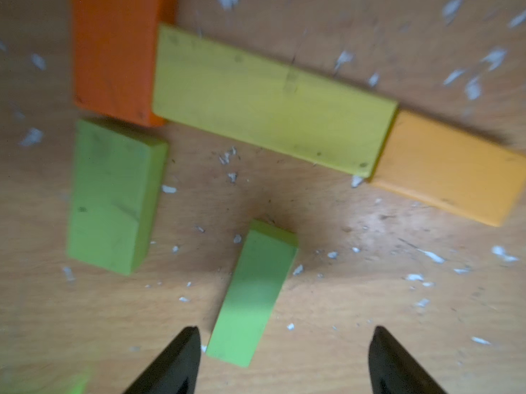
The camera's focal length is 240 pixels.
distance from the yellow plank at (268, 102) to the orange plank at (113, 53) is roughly 6 cm
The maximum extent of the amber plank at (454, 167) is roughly 6 cm.
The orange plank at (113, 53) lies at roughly 8 cm from the camera.
